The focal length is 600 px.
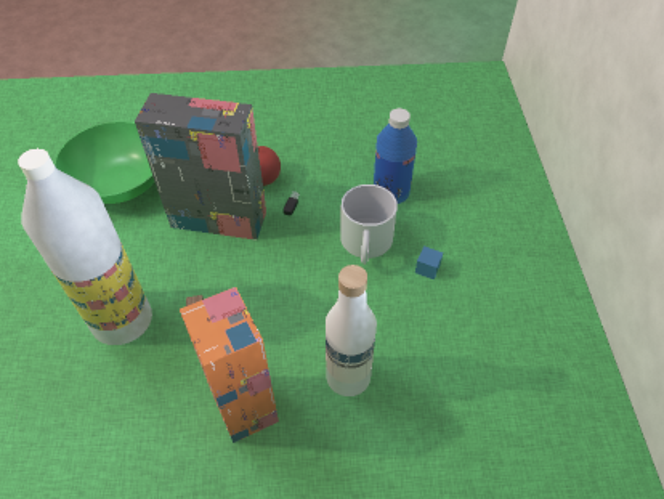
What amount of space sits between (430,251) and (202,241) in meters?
0.357

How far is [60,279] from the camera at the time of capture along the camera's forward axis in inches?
28.24

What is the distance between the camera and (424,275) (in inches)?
35.48

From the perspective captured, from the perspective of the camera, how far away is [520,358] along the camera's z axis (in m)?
0.817

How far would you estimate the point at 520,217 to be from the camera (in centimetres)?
97.6

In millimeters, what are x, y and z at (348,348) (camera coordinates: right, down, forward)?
(20, 114, 681)

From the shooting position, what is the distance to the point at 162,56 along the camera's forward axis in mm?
2637

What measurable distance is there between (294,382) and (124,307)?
0.805 feet

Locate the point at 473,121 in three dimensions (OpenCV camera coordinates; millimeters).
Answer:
(265, -239, 1124)

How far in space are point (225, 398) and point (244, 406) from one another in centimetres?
4.4

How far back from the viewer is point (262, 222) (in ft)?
3.162

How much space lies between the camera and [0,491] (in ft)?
2.318

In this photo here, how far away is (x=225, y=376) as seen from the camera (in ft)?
2.003

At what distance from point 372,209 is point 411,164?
3.62 inches

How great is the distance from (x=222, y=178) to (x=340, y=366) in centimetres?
32.2

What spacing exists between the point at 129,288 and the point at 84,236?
128 mm

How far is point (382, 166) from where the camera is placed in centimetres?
93.8

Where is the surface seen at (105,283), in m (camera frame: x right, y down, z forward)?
(-0.278, 0.041, 0.728)
